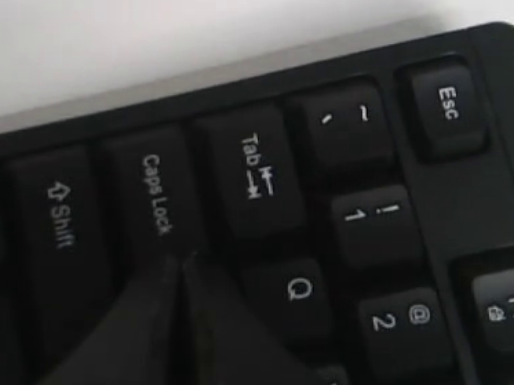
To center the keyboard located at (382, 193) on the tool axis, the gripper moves 38 mm to the right and 21 mm up.
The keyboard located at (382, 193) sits 46 mm from the gripper's fingertips.
